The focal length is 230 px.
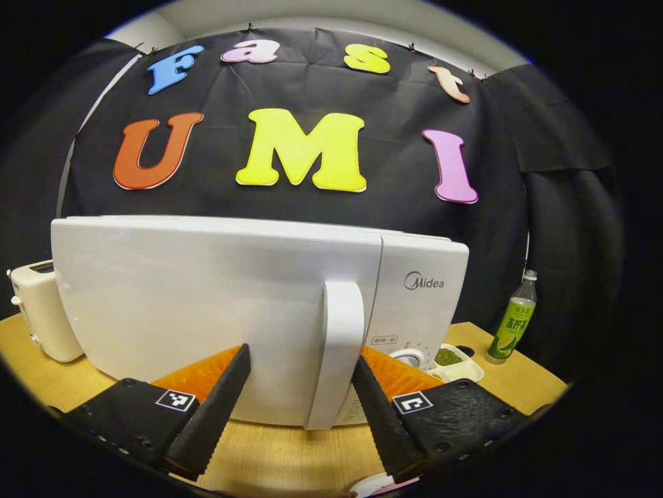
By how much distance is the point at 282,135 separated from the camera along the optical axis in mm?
531

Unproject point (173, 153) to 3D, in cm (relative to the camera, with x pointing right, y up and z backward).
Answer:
(-43.9, 31.9, -45.3)

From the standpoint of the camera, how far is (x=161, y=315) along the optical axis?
11.0 cm

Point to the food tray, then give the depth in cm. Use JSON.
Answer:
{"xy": [452, 361], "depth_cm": 31.1}

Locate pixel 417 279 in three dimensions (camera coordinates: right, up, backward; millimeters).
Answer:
(58, -23, -138)

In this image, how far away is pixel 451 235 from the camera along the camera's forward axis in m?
0.620

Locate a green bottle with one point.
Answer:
(511, 325)

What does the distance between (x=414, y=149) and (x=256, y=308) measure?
685 millimetres

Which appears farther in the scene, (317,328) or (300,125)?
(300,125)

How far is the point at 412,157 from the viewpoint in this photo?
0.590m

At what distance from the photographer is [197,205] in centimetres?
48.8

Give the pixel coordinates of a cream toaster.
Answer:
(41,318)

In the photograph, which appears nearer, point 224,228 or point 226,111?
point 224,228

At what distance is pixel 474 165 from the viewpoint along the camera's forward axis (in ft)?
2.037

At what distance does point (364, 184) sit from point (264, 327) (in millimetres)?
535

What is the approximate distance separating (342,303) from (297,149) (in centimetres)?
55.3

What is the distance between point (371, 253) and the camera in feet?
0.425

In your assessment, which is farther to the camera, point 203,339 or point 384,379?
point 203,339

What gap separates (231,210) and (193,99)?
483mm

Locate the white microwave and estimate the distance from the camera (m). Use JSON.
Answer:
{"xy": [197, 304], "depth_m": 0.114}

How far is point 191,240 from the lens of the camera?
110mm
